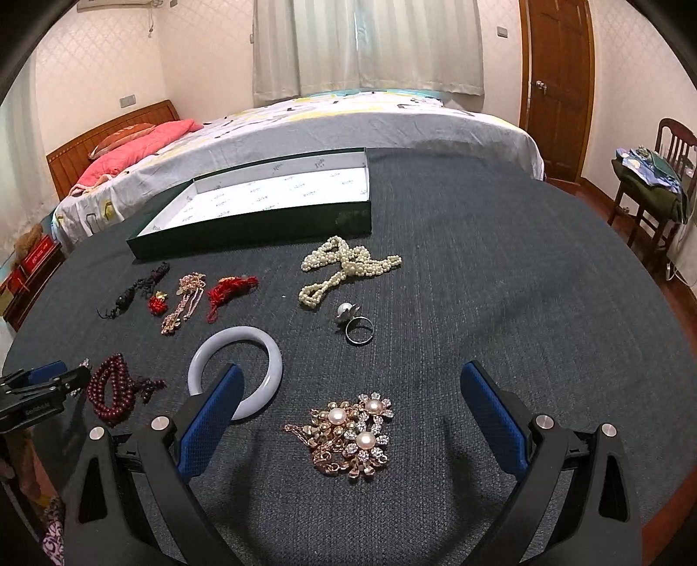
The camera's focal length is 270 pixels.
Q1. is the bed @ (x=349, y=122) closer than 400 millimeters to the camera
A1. No

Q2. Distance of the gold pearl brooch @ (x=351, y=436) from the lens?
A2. 11.9 centimeters

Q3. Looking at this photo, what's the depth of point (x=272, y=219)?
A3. 24.7 centimeters

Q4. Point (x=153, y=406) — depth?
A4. 13.9 centimeters

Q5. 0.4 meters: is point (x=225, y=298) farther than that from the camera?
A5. No

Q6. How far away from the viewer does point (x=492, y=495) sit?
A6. 9.1 centimeters

